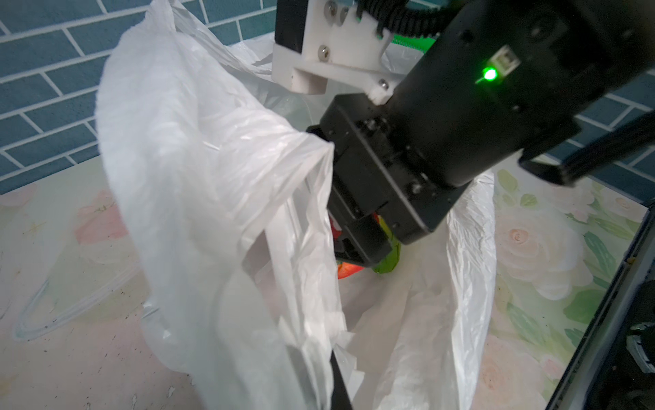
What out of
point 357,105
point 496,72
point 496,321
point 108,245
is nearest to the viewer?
point 496,72

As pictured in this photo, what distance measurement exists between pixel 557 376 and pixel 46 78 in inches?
31.49

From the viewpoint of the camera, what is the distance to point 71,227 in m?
0.36

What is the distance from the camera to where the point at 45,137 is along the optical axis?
40.6cm

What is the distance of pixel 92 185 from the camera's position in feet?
1.32

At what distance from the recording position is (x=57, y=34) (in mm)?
350

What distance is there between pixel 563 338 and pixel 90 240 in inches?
25.40

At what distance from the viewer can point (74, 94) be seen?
39.9 centimetres

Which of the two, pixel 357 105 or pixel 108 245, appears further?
pixel 108 245

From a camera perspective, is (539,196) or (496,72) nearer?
(496,72)

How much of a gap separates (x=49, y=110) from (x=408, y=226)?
604 mm

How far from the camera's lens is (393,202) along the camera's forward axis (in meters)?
0.09

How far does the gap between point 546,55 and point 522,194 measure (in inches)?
16.97

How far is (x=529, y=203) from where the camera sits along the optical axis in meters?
0.38

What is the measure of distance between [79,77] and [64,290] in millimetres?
335

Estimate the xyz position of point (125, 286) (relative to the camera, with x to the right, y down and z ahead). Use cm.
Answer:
(-26.0, 7.7, 30.7)

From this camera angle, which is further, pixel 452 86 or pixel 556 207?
pixel 556 207

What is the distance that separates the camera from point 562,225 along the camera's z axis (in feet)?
1.15

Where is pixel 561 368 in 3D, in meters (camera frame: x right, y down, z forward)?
(0.271, 0.149, 0.254)

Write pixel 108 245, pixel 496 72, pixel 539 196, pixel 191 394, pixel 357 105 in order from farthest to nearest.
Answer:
pixel 539 196, pixel 108 245, pixel 191 394, pixel 357 105, pixel 496 72

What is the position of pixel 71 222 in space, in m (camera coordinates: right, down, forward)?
(-0.392, -0.004, 0.362)

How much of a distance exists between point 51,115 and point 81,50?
116mm

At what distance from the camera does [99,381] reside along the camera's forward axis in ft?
0.82
